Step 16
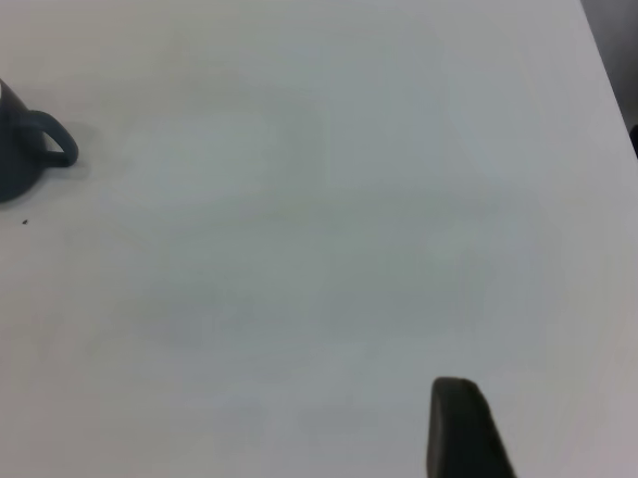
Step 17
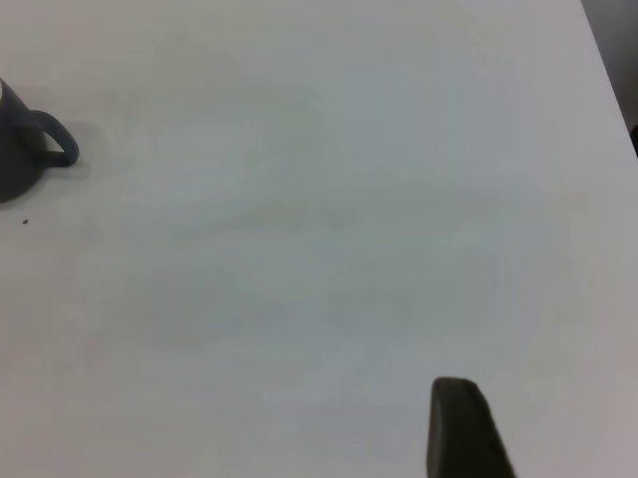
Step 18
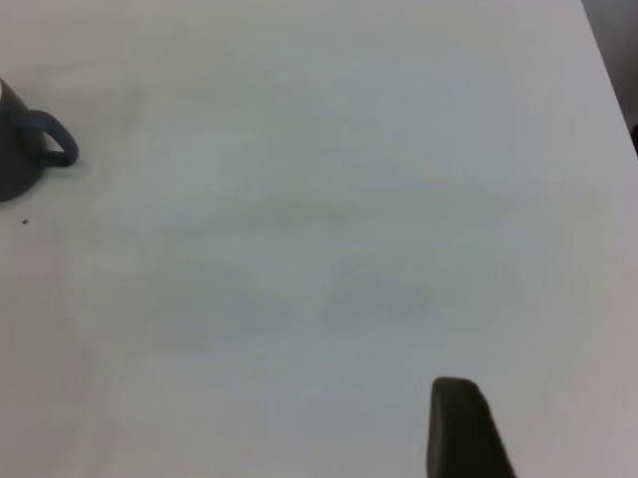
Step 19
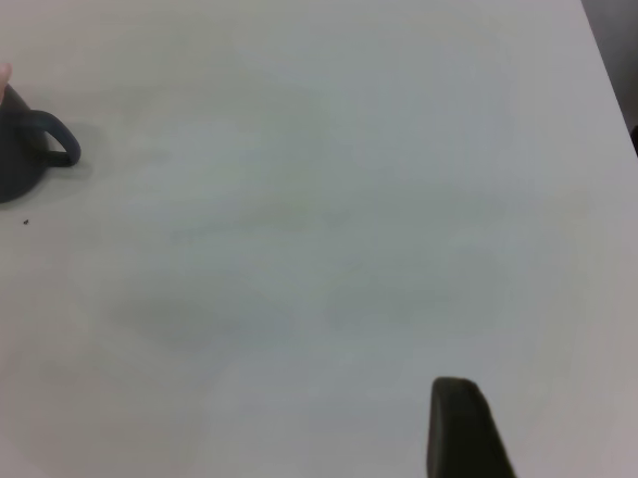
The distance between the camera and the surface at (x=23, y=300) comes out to 50.3 centimeters.
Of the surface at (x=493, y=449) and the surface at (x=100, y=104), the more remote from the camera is the surface at (x=100, y=104).
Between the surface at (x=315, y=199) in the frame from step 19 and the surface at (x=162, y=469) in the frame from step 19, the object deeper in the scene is the surface at (x=315, y=199) in the frame from step 19.
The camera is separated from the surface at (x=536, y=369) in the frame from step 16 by 48.3 centimeters.
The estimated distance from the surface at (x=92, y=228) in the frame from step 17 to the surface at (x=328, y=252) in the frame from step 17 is 19.0 centimeters.
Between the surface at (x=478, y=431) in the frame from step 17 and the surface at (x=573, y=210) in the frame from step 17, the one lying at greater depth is the surface at (x=573, y=210) in the frame from step 17.
